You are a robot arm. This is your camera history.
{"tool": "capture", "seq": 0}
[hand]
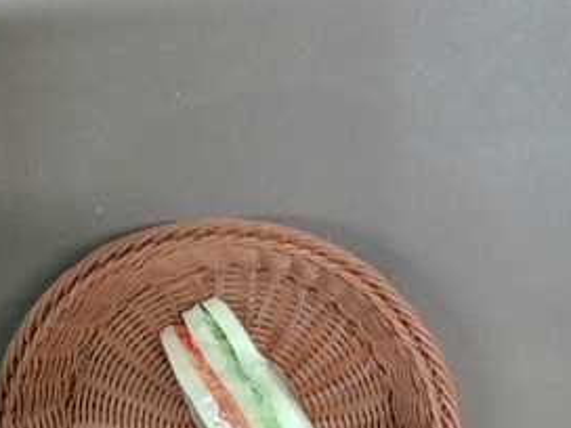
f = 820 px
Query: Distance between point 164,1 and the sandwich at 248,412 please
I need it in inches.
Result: 10.2
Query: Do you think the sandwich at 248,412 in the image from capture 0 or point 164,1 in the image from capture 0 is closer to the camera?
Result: sandwich at 248,412 in the image from capture 0
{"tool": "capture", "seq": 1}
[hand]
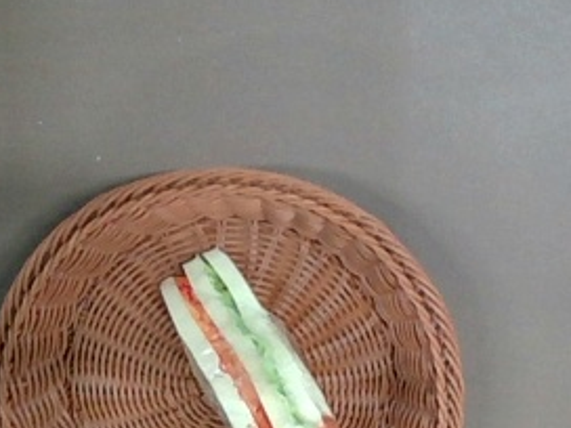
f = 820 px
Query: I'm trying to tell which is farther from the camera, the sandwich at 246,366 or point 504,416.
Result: point 504,416
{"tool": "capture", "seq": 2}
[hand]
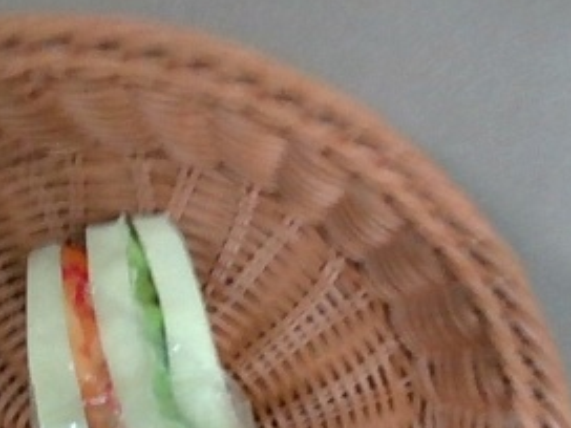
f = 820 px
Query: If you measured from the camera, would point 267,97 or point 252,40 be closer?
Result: point 267,97
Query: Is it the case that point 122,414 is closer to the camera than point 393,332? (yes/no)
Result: Yes
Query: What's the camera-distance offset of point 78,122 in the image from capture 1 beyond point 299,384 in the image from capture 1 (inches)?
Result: 3.4
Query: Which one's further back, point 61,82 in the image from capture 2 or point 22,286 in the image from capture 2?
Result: point 22,286 in the image from capture 2
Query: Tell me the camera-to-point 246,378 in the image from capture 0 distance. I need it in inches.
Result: 18.3
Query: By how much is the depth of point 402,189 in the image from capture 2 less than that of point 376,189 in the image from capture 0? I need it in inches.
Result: 12.3
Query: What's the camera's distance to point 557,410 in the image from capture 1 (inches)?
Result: 21.6
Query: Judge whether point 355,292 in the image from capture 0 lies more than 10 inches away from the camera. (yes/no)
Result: Yes
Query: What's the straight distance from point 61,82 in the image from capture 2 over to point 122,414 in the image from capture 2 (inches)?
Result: 3.7
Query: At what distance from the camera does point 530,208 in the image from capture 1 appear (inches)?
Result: 20.7
